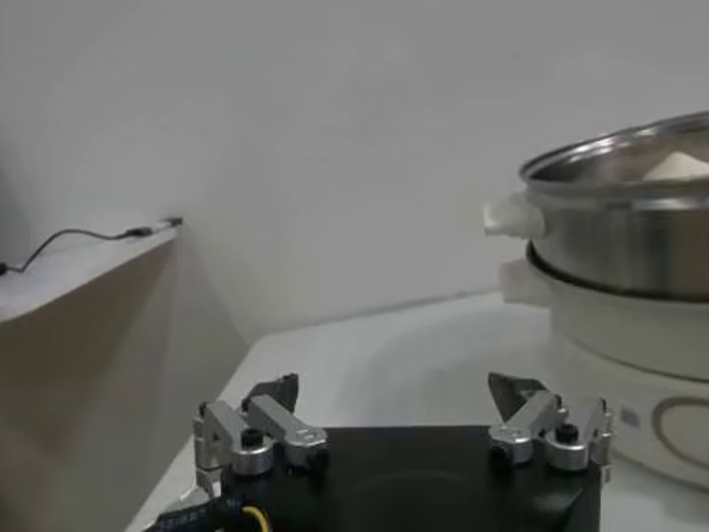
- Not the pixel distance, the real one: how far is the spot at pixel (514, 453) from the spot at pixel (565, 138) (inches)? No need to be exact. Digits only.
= 24
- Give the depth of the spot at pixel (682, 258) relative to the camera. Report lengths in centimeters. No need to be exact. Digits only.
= 26
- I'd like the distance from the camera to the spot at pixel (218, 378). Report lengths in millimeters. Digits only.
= 836
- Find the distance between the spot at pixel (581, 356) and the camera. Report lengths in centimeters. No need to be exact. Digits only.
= 34
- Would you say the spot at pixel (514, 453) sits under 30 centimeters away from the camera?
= yes
